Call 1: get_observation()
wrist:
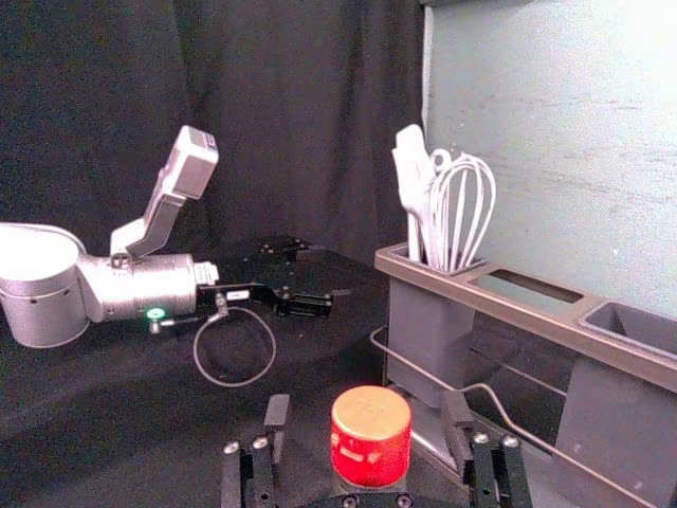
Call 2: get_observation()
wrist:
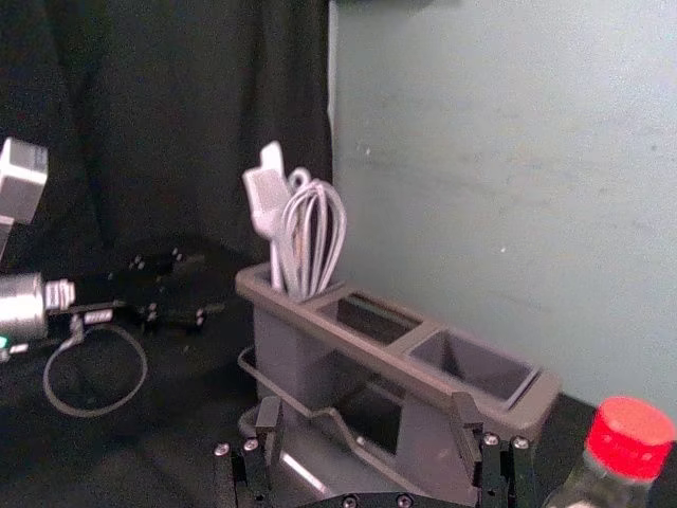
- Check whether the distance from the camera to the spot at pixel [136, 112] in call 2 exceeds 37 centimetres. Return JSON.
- {"answer": true}
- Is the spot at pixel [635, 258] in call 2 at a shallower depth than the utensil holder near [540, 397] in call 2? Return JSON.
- {"answer": false}
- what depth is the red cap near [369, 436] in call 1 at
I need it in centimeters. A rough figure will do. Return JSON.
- {"answer_cm": 14}
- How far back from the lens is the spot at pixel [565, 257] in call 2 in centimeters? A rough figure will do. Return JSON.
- {"answer_cm": 70}
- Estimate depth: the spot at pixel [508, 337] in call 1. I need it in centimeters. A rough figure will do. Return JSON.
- {"answer_cm": 52}
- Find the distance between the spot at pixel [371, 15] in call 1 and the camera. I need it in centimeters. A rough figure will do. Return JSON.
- {"answer_cm": 83}
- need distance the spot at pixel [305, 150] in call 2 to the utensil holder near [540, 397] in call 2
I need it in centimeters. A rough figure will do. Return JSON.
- {"answer_cm": 79}
